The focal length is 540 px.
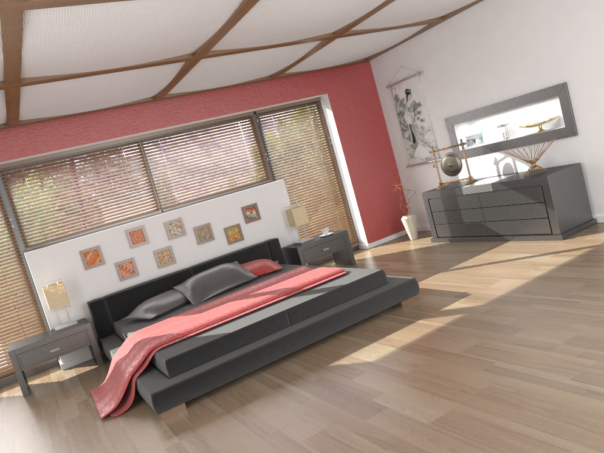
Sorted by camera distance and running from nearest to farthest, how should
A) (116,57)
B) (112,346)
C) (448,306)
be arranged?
(116,57)
(448,306)
(112,346)

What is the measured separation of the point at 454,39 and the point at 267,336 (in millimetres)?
4067

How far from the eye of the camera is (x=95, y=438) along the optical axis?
11.0 ft

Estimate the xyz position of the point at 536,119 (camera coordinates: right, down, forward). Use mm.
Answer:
(2475, -1127, 5693)

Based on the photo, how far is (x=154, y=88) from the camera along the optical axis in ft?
16.6

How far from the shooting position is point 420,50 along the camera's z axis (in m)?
6.46

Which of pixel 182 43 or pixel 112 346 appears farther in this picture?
pixel 112 346

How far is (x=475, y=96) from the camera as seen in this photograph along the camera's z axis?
5.96 m

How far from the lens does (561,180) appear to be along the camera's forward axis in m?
4.93

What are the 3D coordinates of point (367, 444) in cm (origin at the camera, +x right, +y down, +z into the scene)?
(29, 97, 240)

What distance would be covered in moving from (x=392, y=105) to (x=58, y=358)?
503cm

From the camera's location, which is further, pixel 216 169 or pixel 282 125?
pixel 282 125

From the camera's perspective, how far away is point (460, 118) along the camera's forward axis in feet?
20.4

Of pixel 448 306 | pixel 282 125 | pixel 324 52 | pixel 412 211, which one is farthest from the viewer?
pixel 412 211

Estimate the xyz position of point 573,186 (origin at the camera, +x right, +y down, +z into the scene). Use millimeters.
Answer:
(2524, -370, 5009)

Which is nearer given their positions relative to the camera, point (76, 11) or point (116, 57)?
point (76, 11)

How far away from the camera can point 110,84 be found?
4.41 meters

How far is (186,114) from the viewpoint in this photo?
6071 millimetres

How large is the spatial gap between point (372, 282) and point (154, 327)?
1.82m

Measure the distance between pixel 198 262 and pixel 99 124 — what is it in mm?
1779

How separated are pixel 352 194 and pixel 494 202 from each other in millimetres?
2141

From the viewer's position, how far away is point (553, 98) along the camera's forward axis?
5457 millimetres

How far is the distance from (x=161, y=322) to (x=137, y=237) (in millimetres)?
1465
